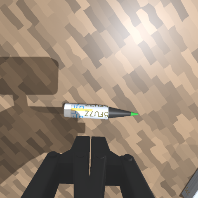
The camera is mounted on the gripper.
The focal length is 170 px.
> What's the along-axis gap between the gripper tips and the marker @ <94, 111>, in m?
0.100 meters
